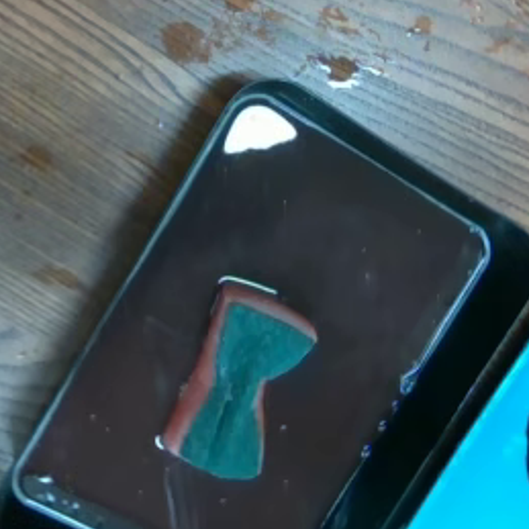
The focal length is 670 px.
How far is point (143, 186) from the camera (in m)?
0.347
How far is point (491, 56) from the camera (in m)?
0.362
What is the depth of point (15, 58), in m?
0.330
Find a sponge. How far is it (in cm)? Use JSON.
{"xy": [260, 342], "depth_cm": 34.3}
